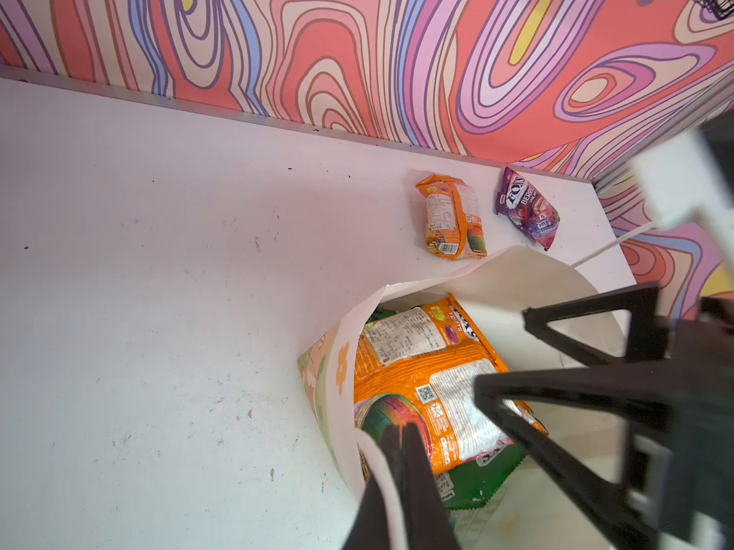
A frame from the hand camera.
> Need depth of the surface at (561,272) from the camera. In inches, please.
9
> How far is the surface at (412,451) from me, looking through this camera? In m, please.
0.08
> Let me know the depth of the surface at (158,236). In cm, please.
41
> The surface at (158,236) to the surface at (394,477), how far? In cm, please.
44
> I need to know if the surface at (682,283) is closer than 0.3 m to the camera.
No.
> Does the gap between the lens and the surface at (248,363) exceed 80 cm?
No.
